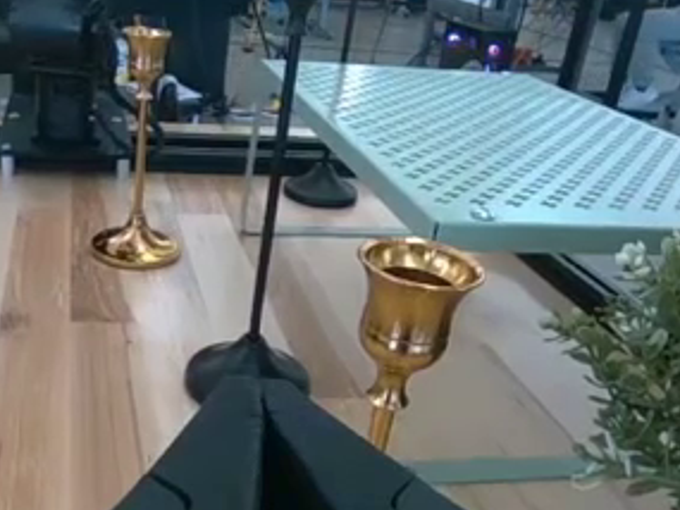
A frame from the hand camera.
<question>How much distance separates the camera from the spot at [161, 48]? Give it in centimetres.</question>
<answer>Roughly 49.5cm.</answer>
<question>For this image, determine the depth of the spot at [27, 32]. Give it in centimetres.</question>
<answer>Its depth is about 63.3cm.</answer>
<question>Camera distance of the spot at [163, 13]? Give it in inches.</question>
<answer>Roughly 45.4in from the viewpoint.</answer>
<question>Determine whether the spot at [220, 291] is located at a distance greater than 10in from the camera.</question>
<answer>Yes.</answer>
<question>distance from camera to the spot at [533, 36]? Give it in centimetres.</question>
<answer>350.5cm, roughly.</answer>
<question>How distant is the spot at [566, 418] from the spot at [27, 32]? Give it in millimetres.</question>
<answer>515mm</answer>
